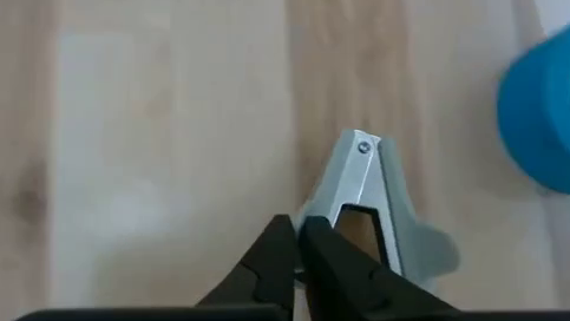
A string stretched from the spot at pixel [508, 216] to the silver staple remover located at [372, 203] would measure 5.9 centimetres.
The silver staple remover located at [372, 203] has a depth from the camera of 12.0 centimetres.
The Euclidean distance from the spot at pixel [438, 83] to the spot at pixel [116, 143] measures 12.0 centimetres.
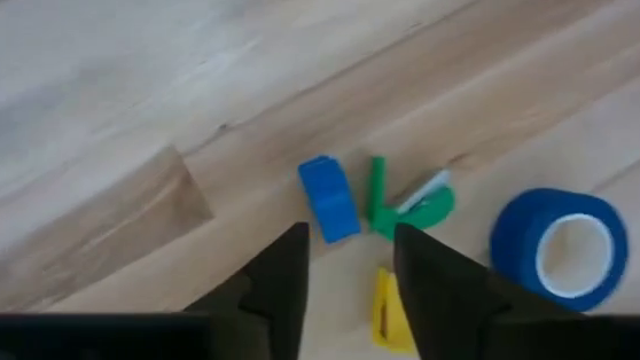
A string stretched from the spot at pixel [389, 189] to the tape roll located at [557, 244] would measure 10.6 centimetres.
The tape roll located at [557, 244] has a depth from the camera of 21.0 centimetres.
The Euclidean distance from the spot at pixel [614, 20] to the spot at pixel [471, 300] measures 21.7 centimetres.
